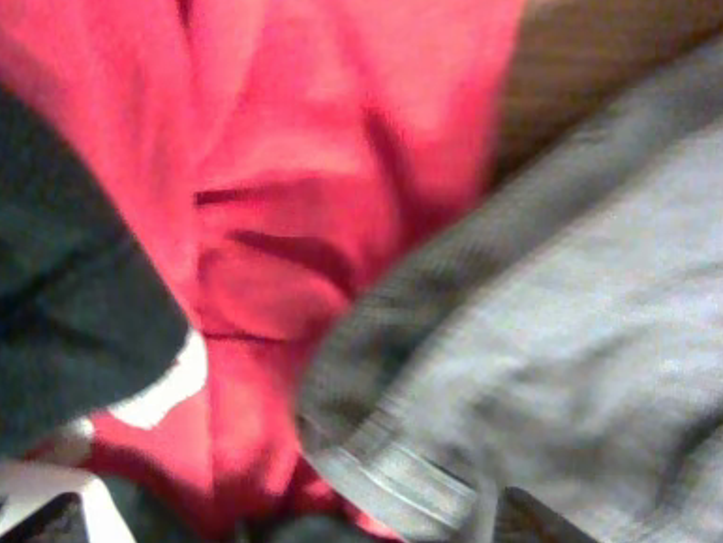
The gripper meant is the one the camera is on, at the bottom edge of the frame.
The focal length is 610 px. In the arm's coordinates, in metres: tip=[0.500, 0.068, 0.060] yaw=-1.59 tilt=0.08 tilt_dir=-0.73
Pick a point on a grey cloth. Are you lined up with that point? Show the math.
Grey cloth: at (622, 354)
Going straight down, the gripper lands at: (281, 353)
Offset right in the image ≈ 0.087 m
Offset up in the image ≈ -0.002 m
Image right, in the arm's axes = (cos(yaw), sin(yaw)) = (cos(-1.59), sin(-1.59)) = (-0.019, -1.000)
Image up, in the arm's axes = (-sin(yaw), cos(yaw)) = (1.000, -0.019)
Move = offset right · image right + offset up · image up = 0.087 · (-0.019, -1.000) + (-0.002) · (1.000, -0.019) = (-0.004, -0.087) m
Target = tip + move = (0.500, 0.068) + (-0.004, -0.087) = (0.496, -0.019) m
Length of the move = √((-0.004)² + (-0.087)²) = 0.087 m
Lined up (within 0.02 m)? 0.087 ≥ 0.02, so no
